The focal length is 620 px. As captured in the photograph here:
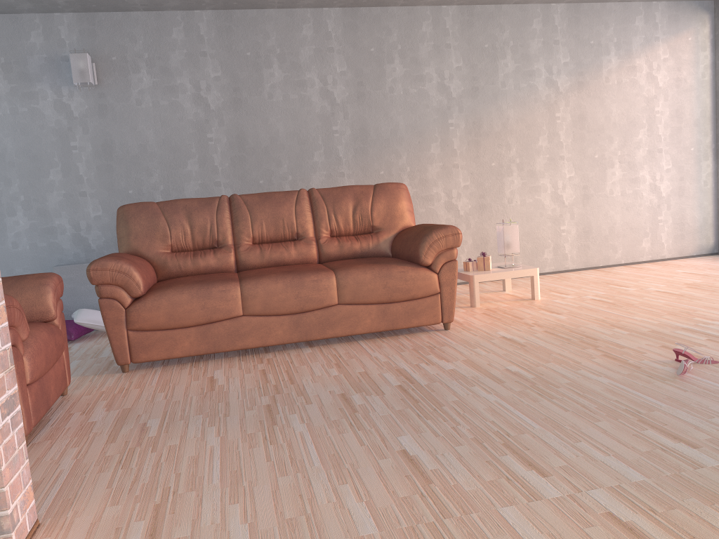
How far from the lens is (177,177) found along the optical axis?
510cm

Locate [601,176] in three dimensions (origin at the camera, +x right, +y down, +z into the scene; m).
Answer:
(2.30, -0.89, 5.93)

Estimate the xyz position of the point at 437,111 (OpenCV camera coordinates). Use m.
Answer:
(0.69, -1.40, 5.52)

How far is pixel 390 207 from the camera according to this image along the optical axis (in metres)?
4.46

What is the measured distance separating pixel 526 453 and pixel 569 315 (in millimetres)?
2192

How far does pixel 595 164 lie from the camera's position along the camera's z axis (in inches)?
232

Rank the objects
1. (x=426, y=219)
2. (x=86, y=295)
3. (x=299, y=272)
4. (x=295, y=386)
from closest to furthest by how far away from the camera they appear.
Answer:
1. (x=295, y=386)
2. (x=299, y=272)
3. (x=86, y=295)
4. (x=426, y=219)

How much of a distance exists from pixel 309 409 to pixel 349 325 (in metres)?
1.14

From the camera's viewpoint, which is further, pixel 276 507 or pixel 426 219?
pixel 426 219

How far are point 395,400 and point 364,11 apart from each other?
3.82 m

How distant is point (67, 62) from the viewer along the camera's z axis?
4.84m

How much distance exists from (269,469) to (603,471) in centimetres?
105

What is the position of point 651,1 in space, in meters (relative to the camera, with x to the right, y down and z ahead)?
(2.75, -2.52, 5.85)

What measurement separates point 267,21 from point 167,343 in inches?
117

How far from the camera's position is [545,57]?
5.69 m

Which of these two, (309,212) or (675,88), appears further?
(675,88)

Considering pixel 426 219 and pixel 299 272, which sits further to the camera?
pixel 426 219

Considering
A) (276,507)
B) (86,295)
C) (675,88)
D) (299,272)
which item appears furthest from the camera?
(675,88)

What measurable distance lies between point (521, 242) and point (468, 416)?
12.1 feet

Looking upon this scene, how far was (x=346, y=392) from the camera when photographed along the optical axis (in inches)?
111

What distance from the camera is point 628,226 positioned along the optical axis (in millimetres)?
6039

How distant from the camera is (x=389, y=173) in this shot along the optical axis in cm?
548

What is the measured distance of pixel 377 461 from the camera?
2.05 m
